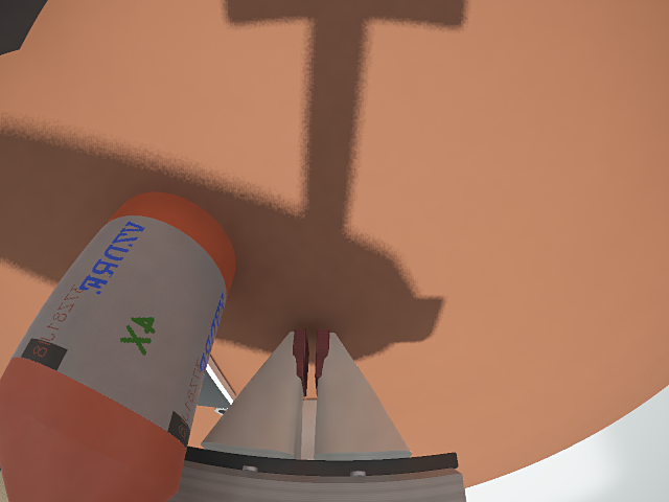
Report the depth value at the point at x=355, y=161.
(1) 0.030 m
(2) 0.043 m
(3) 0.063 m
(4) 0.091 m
(4)
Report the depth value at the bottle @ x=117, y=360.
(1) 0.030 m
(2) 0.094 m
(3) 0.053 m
(3)
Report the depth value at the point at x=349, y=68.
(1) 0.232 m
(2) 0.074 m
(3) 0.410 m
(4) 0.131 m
(2)
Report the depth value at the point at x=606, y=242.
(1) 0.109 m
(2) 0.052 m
(1)
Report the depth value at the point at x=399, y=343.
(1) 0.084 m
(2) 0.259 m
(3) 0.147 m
(3)
